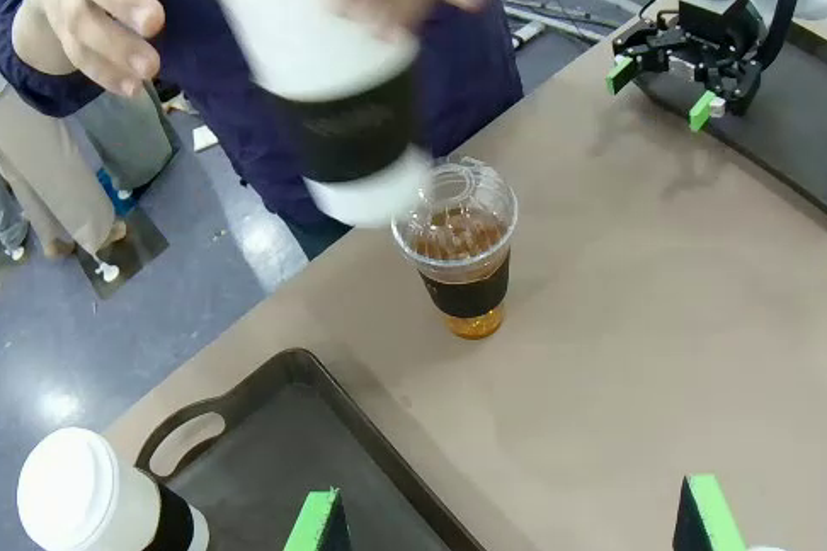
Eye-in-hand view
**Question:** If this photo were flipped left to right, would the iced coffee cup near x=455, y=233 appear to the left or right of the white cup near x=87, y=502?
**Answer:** left

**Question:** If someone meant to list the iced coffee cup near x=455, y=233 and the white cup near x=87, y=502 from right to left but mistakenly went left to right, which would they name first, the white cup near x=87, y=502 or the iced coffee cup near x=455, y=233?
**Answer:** the white cup

